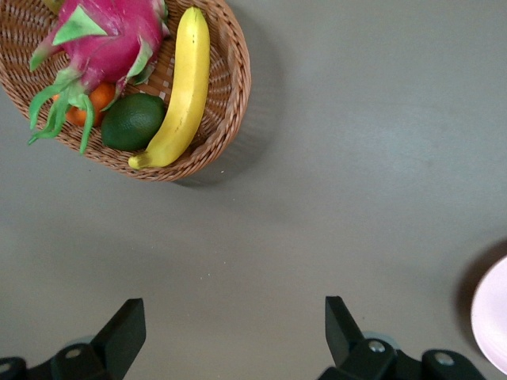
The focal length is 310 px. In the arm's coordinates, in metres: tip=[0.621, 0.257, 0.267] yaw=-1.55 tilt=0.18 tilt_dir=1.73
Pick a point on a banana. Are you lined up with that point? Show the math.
Banana: at (175, 134)
Spot straight below the gripper: (280, 206)
Gap right in the image ≈ -0.120 m
Gap up in the image ≈ 0.099 m
Image right, in the arm's axes = (cos(yaw), sin(yaw)) = (cos(-1.55), sin(-1.55)) = (0.021, -1.000)
Image up, in the arm's axes = (-sin(yaw), cos(yaw)) = (1.000, 0.021)
Move = gap right × image right + gap up × image up = -0.120 × (0.021, -1.000) + 0.099 × (1.000, 0.021) = (0.096, 0.122) m
Goal = tip + move = (0.621, 0.257) + (0.096, 0.122) = (0.717, 0.379) m
Length of the move = √(0.096² + 0.122²) = 0.155 m
Lined up (within 0.02 m)? 0.155 ≥ 0.02, so no
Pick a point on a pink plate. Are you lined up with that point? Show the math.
Pink plate: at (489, 298)
Spot straight below the gripper: (280, 206)
Gap right in the image ≈ 0.265 m
Gap up in the image ≈ -0.112 m
Image right, in the arm's axes = (cos(yaw), sin(yaw)) = (cos(-1.55), sin(-1.55)) = (0.021, -1.000)
Image up, in the arm's axes = (-sin(yaw), cos(yaw)) = (1.000, 0.021)
Move = gap right × image right + gap up × image up = 0.265 × (0.021, -1.000) + (-0.112) × (1.000, 0.021) = (-0.106, -0.267) m
Goal = tip + move = (0.621, 0.257) + (-0.106, -0.267) = (0.515, -0.010) m
Length of the move = √((-0.106)² + (-0.267)²) = 0.287 m
Lined up (within 0.02 m)? 0.287 ≥ 0.02, so no
